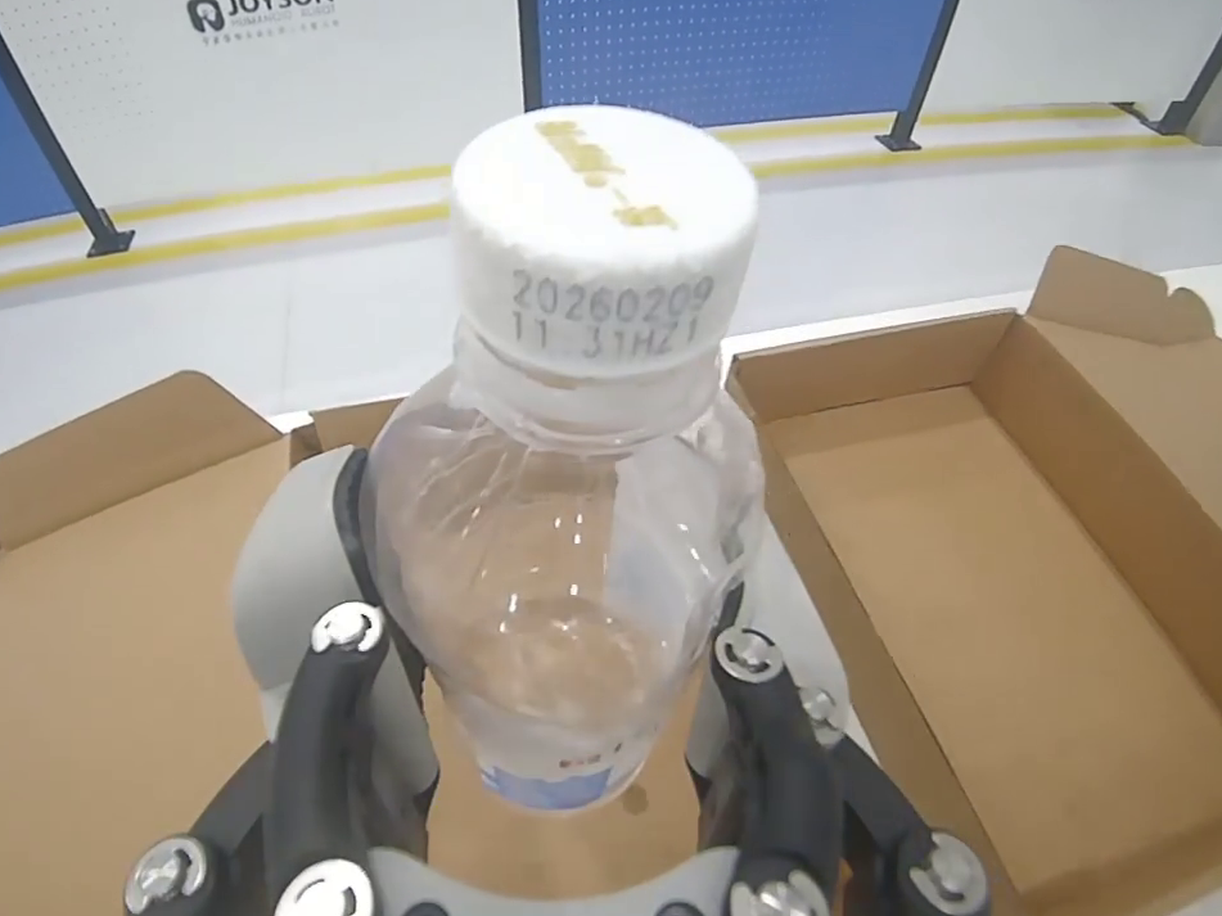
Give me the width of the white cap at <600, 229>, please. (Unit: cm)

3.4 cm

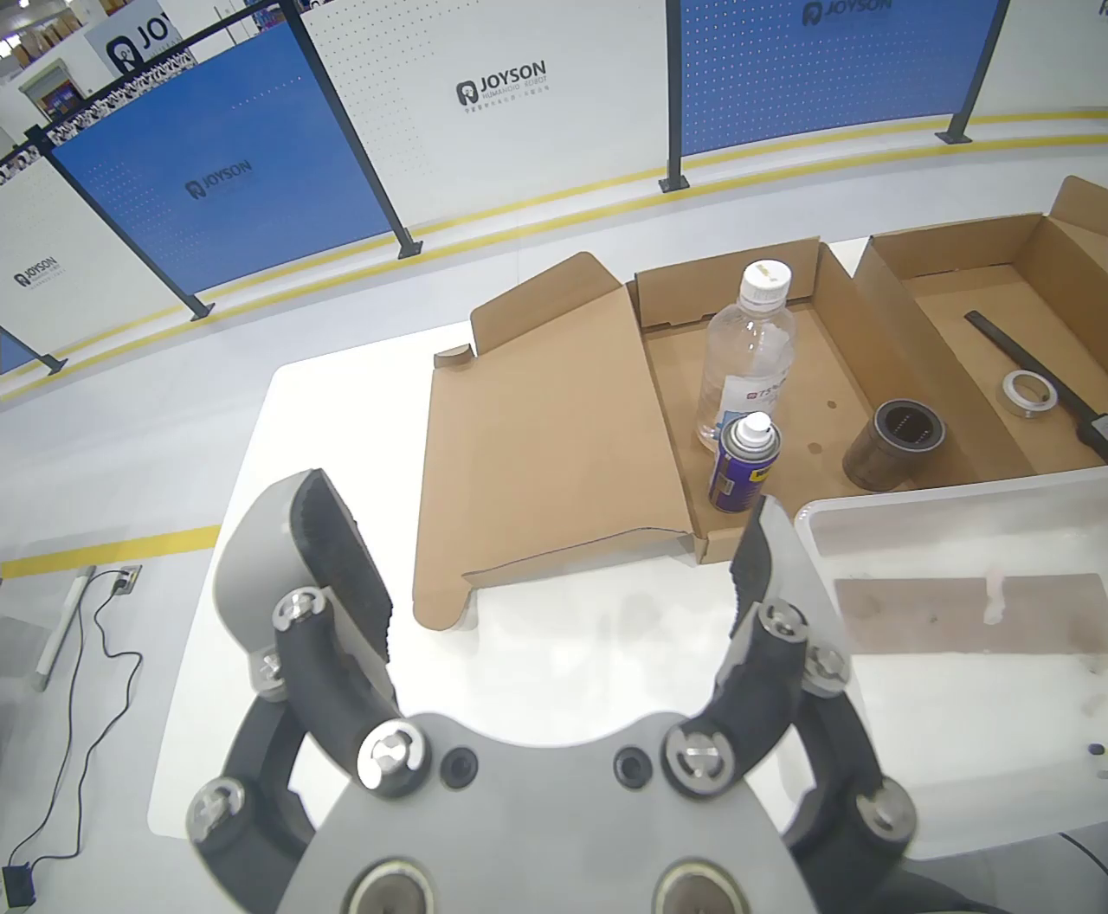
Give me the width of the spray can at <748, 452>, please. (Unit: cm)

3.9 cm

